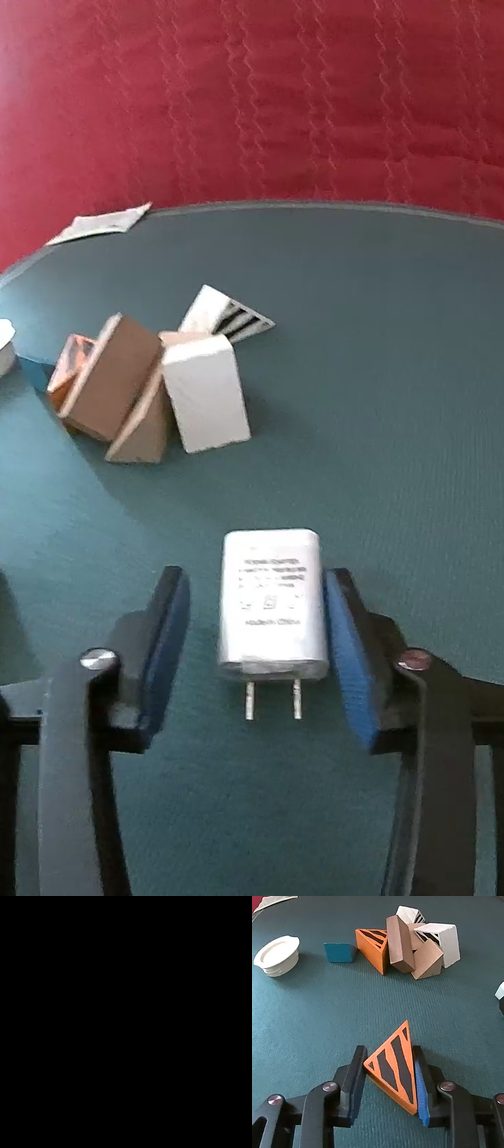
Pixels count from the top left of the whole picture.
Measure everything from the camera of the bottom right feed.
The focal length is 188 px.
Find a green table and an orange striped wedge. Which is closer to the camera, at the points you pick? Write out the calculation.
Green table: pixel (298, 1016), depth ~ 15.7 cm
Orange striped wedge: pixel (394, 1066), depth ~ 9.8 cm
Compare the depths: 9.8 < 15.7
Answer: orange striped wedge
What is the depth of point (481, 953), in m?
0.21
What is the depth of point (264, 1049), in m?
0.14
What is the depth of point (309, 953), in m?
0.22
